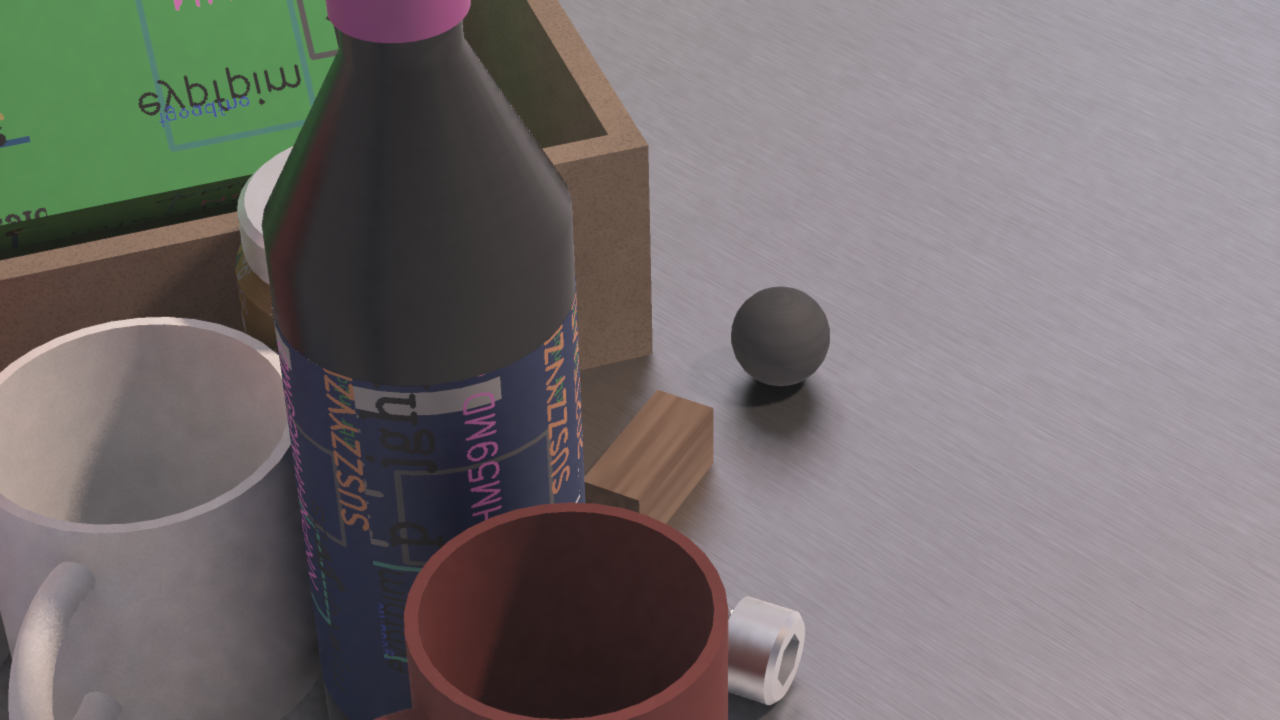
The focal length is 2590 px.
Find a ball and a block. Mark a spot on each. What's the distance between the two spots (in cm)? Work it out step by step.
Ball: at (780, 336), depth ≈ 74.2 cm
Block: at (655, 458), depth ≈ 70.7 cm
Difference across the image ≈ 4.9 cm
Depth difference = 74.2 - 70.7 = 3.5 cm
Straight-line distance = √(difference across the image² + depth difference²) = √(4.9² + 3.5²) = 6.0 cm
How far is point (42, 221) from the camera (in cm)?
76.1
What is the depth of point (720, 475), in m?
0.731
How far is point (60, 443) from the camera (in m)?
0.674
